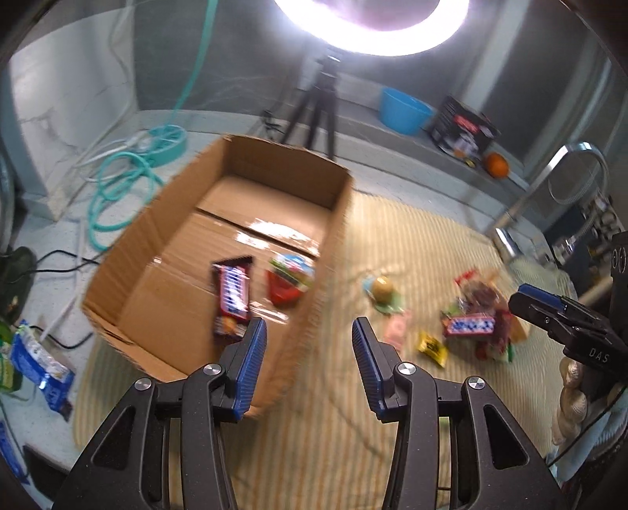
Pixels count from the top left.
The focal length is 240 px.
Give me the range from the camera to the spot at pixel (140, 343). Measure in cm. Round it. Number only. 17
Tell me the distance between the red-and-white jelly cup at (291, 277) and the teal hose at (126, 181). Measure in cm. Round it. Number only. 33
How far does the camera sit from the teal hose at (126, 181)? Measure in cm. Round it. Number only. 29
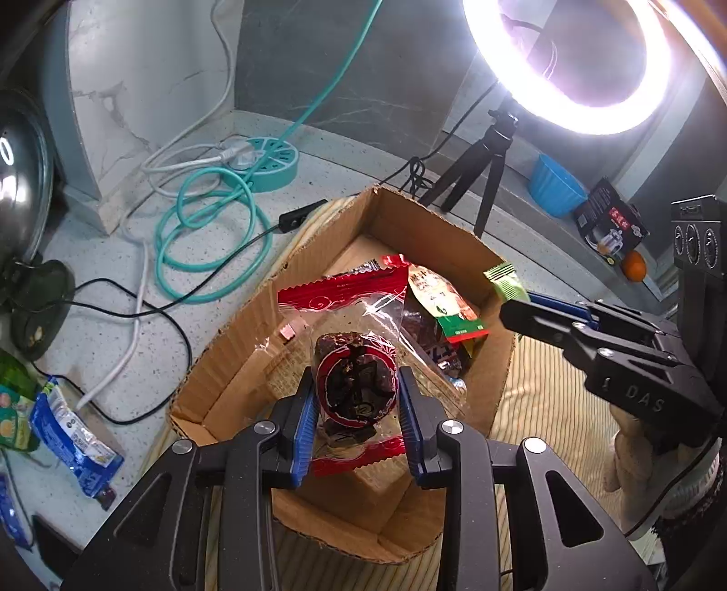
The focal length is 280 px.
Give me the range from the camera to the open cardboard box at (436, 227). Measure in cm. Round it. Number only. 25
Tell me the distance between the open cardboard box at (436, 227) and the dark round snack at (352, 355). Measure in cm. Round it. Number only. 19
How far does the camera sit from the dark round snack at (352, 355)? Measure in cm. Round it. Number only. 10
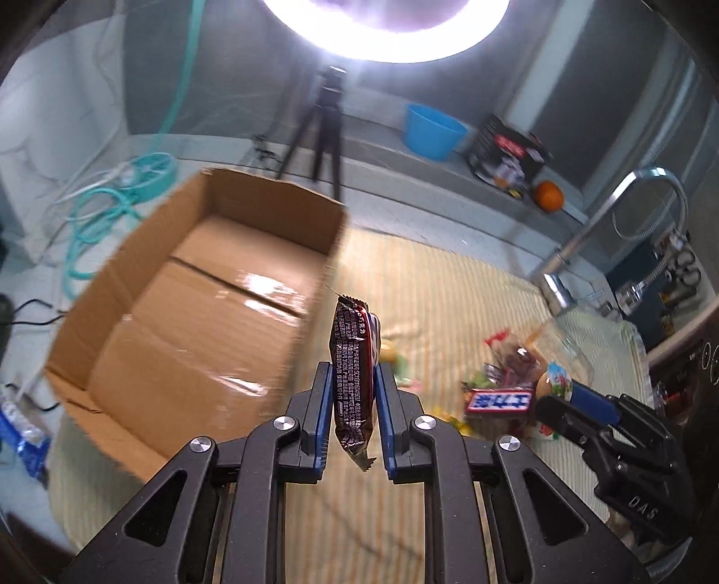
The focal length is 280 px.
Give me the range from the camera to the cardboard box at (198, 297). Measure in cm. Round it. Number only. 22
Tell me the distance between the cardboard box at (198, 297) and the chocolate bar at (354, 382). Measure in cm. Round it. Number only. 18
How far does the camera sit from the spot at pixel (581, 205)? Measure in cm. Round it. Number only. 53
